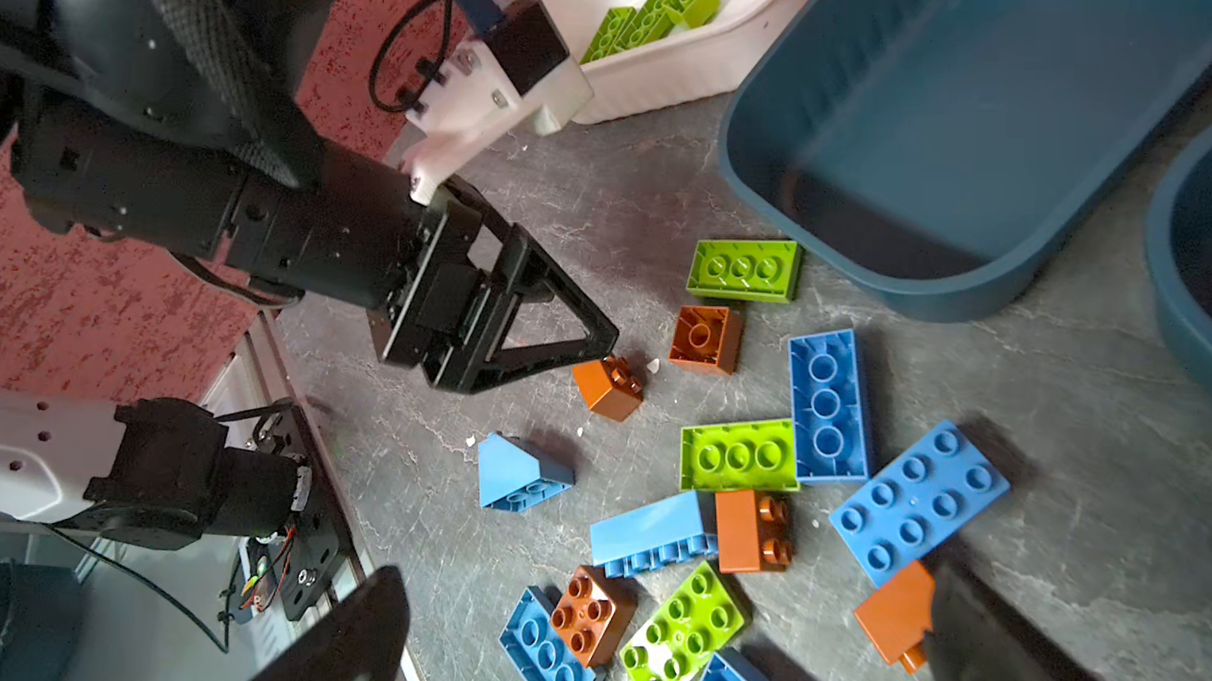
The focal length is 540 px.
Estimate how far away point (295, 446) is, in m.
0.50
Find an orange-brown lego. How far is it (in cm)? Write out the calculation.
Position in the image: (750, 513)
Opposite edges: (717, 532), (786, 530)
Apparent size = sqrt((786 - 717)**2 + (532 - 530)**2) = 69 px
True size ~ 3.2 cm
Depth = focal length * true size / apparent size = 540 * 3.2 / 69 = 25.0 cm
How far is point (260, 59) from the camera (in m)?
0.15
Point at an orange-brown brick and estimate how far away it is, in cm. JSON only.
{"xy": [893, 615], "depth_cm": 19.5}
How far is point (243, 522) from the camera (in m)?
0.42
